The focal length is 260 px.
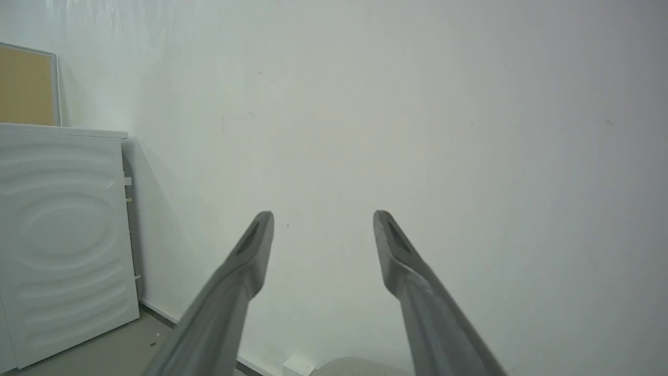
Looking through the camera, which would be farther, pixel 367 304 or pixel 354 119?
pixel 367 304

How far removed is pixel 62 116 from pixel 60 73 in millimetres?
262

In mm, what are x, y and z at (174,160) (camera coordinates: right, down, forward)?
(-655, -161, 1039)

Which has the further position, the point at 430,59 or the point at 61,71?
the point at 61,71

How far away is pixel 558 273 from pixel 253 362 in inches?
39.05

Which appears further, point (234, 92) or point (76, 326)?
point (76, 326)

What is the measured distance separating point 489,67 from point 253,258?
1.767 feet

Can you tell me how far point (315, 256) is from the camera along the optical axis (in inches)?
28.32

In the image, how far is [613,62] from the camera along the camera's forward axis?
1.177 feet

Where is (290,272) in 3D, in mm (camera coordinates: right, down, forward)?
(-132, 222, 779)

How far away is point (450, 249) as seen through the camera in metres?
0.527

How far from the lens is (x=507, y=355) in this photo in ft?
1.616

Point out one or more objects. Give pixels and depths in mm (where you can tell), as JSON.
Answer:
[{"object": "white embossed cabinet", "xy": [62, 235], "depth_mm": 1003}, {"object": "tan framed board", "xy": [26, 86]}]

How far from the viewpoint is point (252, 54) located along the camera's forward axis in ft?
2.388

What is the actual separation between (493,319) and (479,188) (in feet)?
0.865

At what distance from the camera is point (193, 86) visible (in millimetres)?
900

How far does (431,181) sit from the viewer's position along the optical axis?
528 millimetres

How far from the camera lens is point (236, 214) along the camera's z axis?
87.4 centimetres
